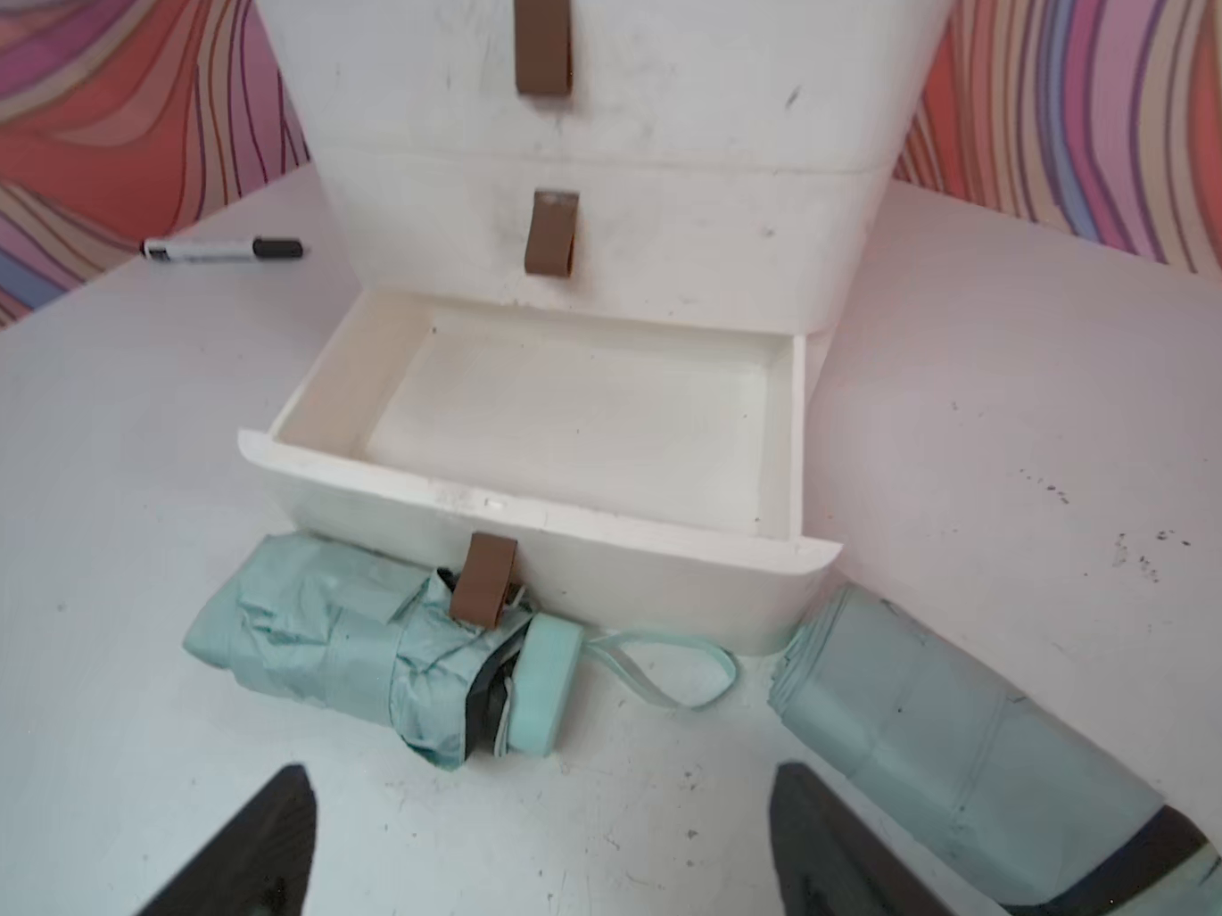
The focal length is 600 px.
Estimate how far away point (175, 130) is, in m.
0.575
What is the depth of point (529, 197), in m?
0.291
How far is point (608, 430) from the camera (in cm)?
36.4
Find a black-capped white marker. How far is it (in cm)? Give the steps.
Location: (259, 248)
Opposite edges: (141, 251), (302, 248)
Span in the image = √((302 − 141)² + (251 − 248)²) = 161 px
Physical span ≈ 14.6 cm
Distance = focal length × physical span ÷ span in the image = 600 × 14.6 ÷ 161 = 54.4 cm
